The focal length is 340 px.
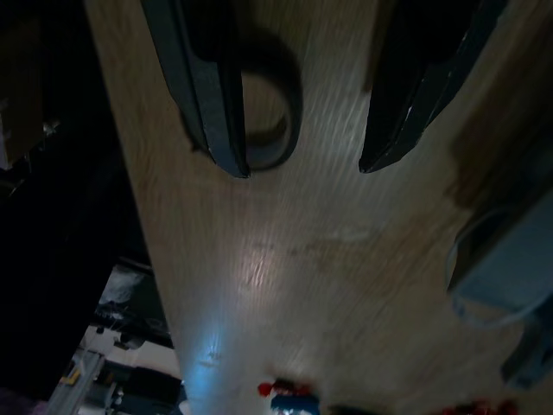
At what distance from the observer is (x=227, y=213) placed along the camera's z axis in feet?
0.627

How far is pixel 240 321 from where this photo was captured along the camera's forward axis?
301mm

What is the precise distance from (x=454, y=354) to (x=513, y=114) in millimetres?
222

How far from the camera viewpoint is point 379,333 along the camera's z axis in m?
0.269

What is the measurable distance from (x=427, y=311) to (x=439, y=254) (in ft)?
0.216

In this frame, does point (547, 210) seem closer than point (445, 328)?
Yes

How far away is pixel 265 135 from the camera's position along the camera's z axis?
14.6cm

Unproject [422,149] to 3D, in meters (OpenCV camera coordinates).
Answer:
(0.059, -0.026, 0.137)

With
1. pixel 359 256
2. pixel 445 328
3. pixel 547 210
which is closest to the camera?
pixel 547 210

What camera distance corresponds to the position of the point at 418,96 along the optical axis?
0.239 ft

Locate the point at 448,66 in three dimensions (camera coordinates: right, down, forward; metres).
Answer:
(0.034, -0.029, 0.066)

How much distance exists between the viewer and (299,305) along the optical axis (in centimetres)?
25.9

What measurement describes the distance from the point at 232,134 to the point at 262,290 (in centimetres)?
18.2

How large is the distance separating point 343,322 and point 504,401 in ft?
0.709

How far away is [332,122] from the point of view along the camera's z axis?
136 millimetres

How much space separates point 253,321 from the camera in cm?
29.6

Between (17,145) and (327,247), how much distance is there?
101.3cm

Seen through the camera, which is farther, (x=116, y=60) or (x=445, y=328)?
(x=445, y=328)

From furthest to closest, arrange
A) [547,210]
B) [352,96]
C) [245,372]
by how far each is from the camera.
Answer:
[245,372], [352,96], [547,210]

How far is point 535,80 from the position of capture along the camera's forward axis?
0.111m

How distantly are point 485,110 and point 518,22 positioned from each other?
0.029m

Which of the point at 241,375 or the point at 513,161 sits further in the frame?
the point at 241,375

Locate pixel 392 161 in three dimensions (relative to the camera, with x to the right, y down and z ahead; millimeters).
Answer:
(36, -16, 105)
